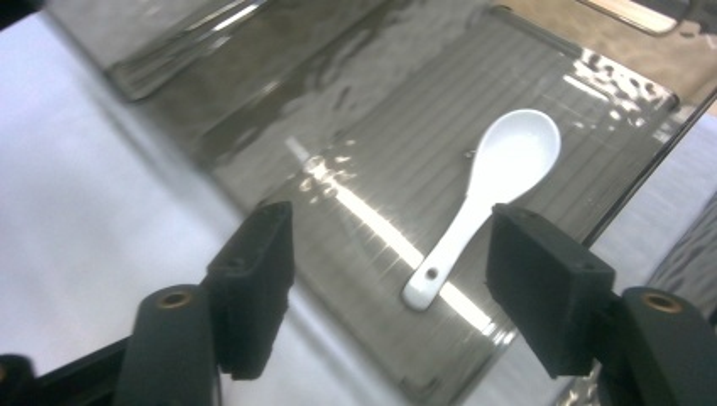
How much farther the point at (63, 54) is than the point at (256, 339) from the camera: 25.0 centimeters.
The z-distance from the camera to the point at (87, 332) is 21.5 centimeters.
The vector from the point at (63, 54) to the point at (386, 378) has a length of 37.3 centimeters.
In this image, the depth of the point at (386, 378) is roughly 19.0 centimeters.
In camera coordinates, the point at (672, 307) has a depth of 6.3 centimeters.
